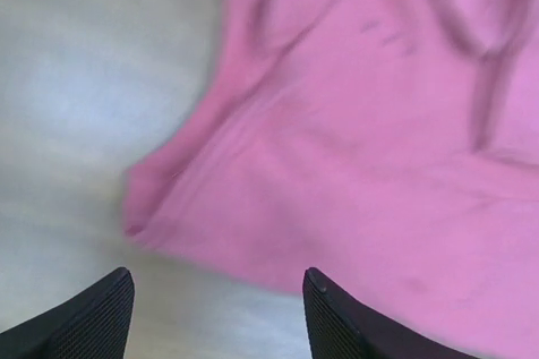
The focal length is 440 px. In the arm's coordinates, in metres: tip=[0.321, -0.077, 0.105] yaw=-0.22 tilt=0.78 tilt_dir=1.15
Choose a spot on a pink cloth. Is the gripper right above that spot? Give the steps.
Pink cloth: pixel (387, 136)
Spot straight below the gripper: (189, 232)
Error right in the picture ≈ 0.115 m
Error up in the picture ≈ 0.052 m
Picture right, in the arm's axes = (cos(yaw), sin(yaw)) = (cos(-0.22), sin(-0.22)) = (0.976, -0.218)
Picture up, in the arm's axes = (-sin(yaw), cos(yaw)) = (0.218, 0.976)
Move = error right * picture right + error up * picture up = 0.115 * (0.976, -0.218) + 0.052 * (0.218, 0.976) = (0.124, 0.026) m
Goal = tip + move = (0.321, -0.077) + (0.124, 0.026) = (0.445, -0.051) m
Distance to move = sqrt(0.124^2 + 0.026^2) = 0.127 m
Lined up (within 0.02 m)? 0.127 >= 0.02, so no
